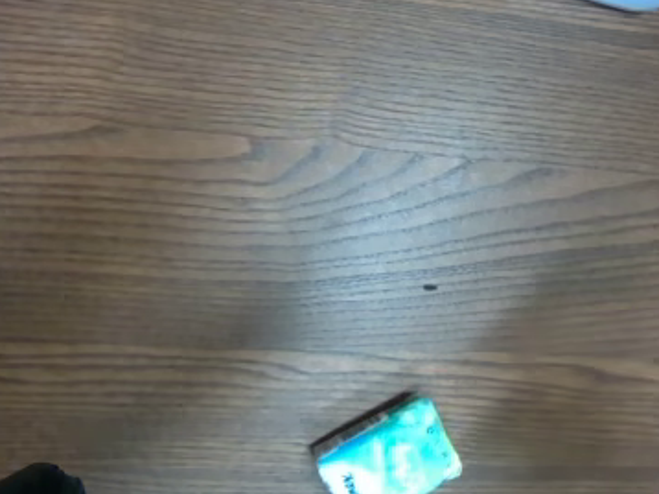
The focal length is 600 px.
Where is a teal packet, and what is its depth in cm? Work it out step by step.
Pixel: (389, 459)
Opposite edges: (332, 492), (443, 426)
Size in pixels = sqrt((443 - 332)^2 + (492 - 426)^2) = 129 px
True size ≈ 7.3 cm
Depth = focal length * true size / size in pixels = 600 * 7.3 / 129 = 34.0 cm
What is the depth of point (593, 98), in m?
0.38
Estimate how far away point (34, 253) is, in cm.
32.8
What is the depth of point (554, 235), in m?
0.38
